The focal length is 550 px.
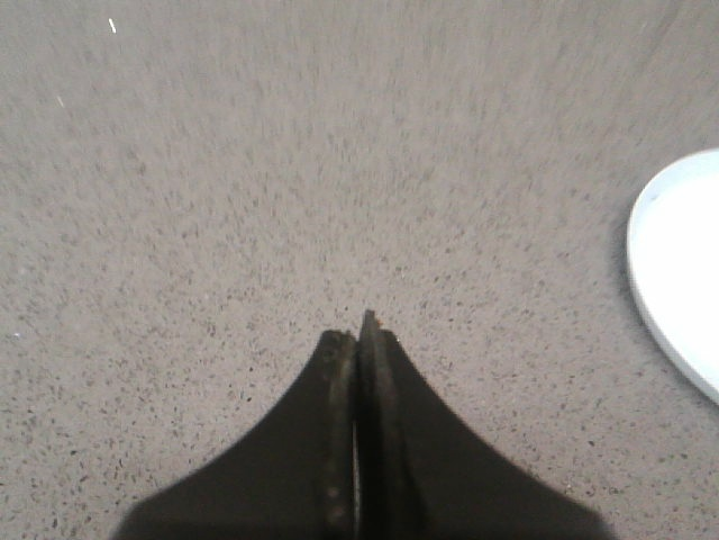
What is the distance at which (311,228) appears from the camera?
0.319 metres

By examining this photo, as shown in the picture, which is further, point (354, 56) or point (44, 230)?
point (354, 56)

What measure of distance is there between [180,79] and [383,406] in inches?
14.29

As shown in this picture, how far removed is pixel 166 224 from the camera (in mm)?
318

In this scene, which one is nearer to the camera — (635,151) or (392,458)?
(392,458)

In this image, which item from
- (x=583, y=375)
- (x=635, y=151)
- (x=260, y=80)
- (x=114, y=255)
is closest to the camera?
(x=583, y=375)

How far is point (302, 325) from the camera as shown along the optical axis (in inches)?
11.12

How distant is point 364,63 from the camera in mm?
410

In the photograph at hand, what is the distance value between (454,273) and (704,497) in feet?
0.490

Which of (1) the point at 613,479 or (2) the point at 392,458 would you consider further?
(1) the point at 613,479

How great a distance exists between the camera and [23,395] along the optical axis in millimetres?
257

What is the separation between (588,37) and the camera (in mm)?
437

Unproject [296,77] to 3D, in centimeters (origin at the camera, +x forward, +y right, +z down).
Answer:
(39.9, -4.7, -12.1)

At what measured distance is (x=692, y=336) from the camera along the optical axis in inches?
11.10

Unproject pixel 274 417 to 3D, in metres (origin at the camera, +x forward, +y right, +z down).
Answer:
(0.083, -0.013, 0.026)

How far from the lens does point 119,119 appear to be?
14.47 inches

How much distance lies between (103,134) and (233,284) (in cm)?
14.9

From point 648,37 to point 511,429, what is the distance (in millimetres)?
347

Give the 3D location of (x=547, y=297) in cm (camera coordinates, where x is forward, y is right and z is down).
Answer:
(29.7, 10.0, 2.8)

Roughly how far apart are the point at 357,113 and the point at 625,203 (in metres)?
0.180

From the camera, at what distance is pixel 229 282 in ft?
0.972

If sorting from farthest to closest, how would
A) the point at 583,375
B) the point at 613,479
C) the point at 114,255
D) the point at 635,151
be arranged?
the point at 635,151 → the point at 114,255 → the point at 583,375 → the point at 613,479

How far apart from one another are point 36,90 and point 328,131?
20.4 centimetres
